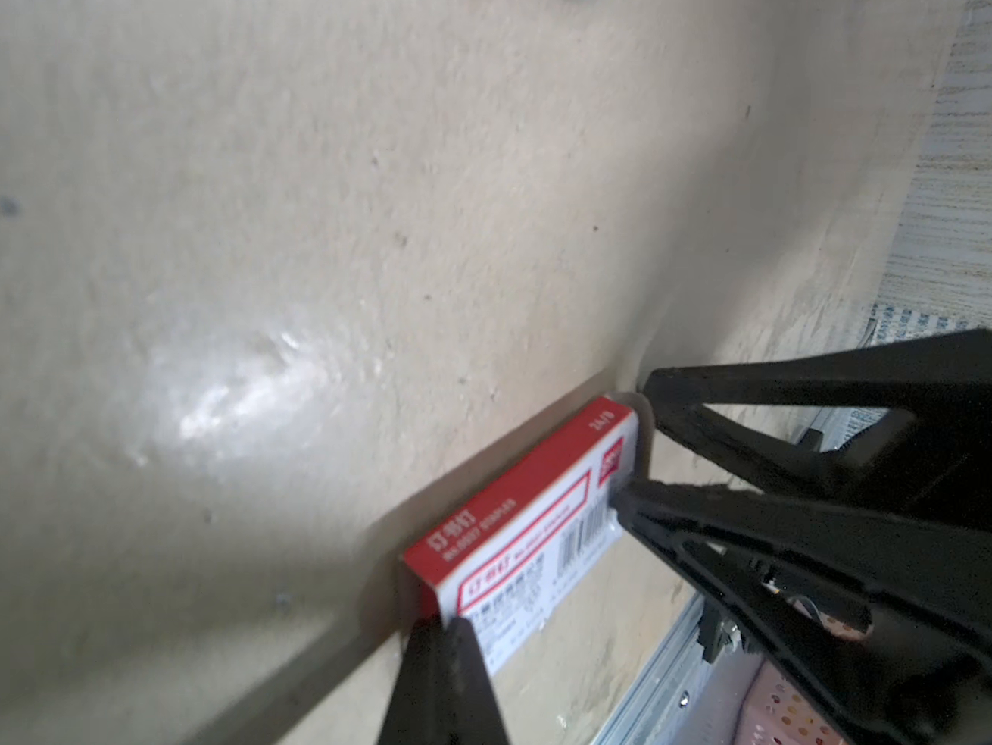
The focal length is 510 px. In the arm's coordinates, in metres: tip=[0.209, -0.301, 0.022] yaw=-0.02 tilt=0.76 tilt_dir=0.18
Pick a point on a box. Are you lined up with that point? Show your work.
Box: pixel (513, 550)
Spot straight below the gripper: (401, 617)
Error right in the picture ~ 0.020 m
Error up in the picture ~ 0.011 m
Picture right, in the arm's axes = (cos(yaw), sin(yaw)) = (cos(-0.02), sin(-0.02)) = (1.000, -0.020)
Picture up, in the arm's axes = (-sin(yaw), cos(yaw)) = (0.020, 1.000)
Move = error right * picture right + error up * picture up = 0.020 * (1.000, -0.020) + 0.011 * (0.020, 1.000) = (0.020, 0.011) m
Target = tip + move = (0.209, -0.301) + (0.020, 0.011) = (0.229, -0.290) m
Length of the move = sqrt(0.020**2 + 0.011**2) = 0.023 m
Lined up (within 0.02 m)? 0.023 >= 0.02, so no
